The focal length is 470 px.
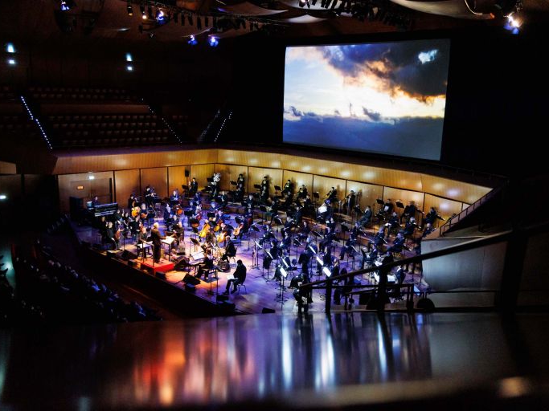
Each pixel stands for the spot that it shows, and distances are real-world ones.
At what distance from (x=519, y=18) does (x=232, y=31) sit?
10.9 meters

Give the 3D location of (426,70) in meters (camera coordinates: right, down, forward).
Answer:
(5.45, -4.86, 16.81)

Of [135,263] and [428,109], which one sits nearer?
[135,263]

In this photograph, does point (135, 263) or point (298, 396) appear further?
point (135, 263)

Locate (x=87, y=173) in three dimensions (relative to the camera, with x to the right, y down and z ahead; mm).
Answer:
(-7721, -1309, 19251)

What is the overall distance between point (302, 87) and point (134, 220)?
33.0 ft

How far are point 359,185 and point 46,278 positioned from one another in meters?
12.5

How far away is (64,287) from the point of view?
9693mm

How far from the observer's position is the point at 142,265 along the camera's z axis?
42.5 feet

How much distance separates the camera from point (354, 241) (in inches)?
562

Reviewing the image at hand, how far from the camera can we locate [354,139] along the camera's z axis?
19.5 m

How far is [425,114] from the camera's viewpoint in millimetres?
17096

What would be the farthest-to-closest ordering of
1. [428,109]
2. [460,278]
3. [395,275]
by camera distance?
[428,109] > [395,275] > [460,278]

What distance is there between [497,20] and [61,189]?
16.6 meters

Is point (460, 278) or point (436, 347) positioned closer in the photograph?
point (436, 347)

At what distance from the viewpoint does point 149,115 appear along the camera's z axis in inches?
910

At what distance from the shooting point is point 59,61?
22142mm

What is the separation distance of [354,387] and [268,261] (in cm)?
920

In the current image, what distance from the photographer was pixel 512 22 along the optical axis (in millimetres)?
11912

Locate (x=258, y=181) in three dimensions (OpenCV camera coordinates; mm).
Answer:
(-781, -1151, 22714)

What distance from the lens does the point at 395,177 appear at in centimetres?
1731

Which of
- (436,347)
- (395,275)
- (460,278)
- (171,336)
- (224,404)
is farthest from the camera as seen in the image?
(395,275)

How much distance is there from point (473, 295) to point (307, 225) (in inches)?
282
